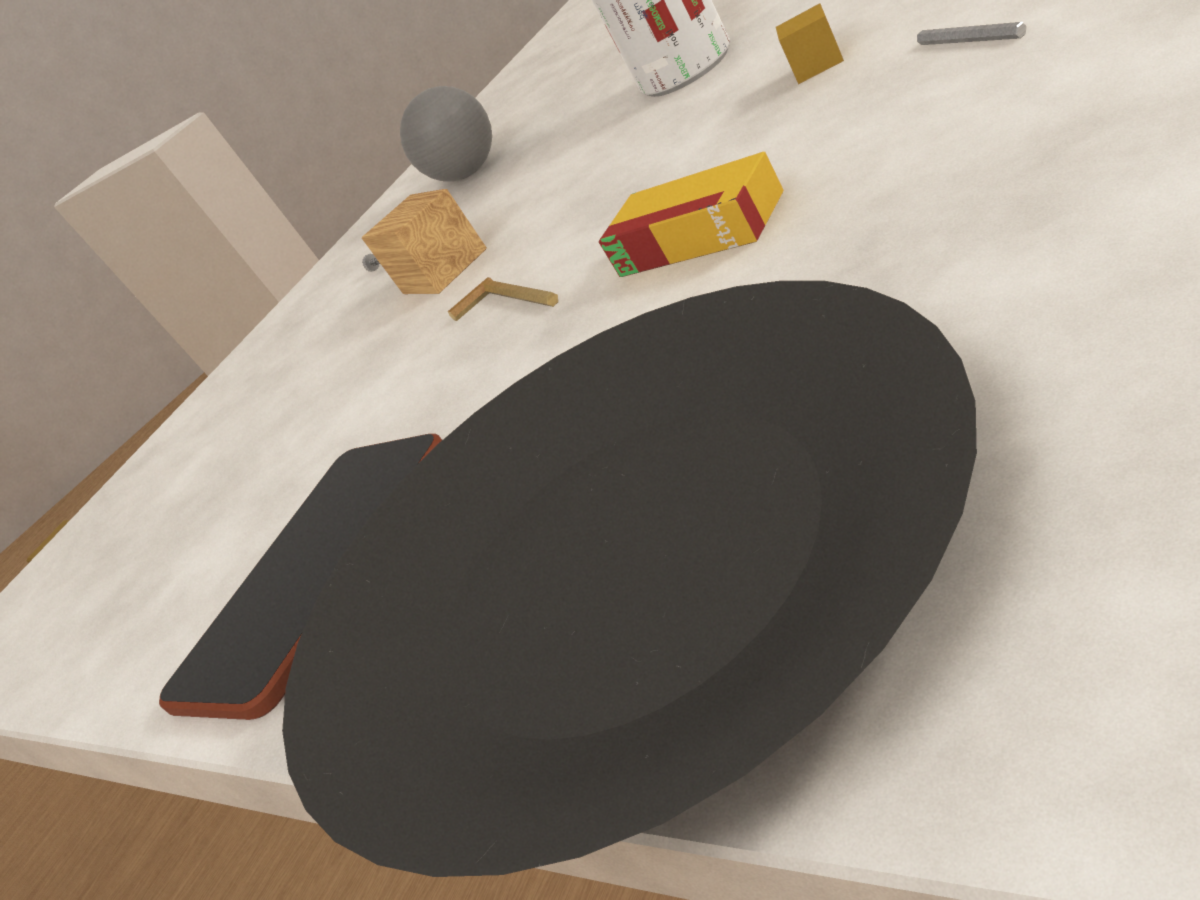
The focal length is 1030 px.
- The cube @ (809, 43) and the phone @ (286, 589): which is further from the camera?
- the cube
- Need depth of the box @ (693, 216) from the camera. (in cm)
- roughly 44.4 centimetres
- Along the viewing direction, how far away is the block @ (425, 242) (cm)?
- roughly 59.4 centimetres
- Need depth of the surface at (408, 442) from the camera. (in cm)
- roughly 45.1 centimetres
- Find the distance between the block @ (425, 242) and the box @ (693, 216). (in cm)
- roughly 20.6 centimetres
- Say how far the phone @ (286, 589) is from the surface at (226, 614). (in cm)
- roughly 3.2 centimetres
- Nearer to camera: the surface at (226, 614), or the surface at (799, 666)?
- the surface at (799, 666)
